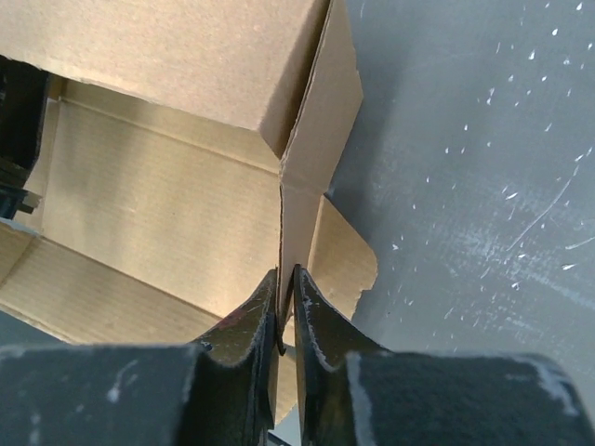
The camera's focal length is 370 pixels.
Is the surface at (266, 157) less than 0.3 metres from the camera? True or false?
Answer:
True.
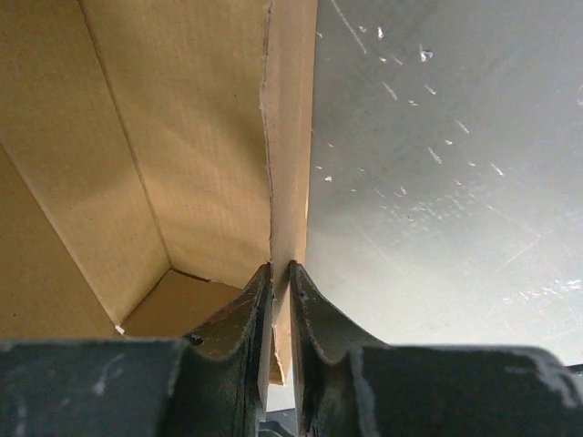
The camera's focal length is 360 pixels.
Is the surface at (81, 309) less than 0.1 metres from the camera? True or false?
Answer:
False.
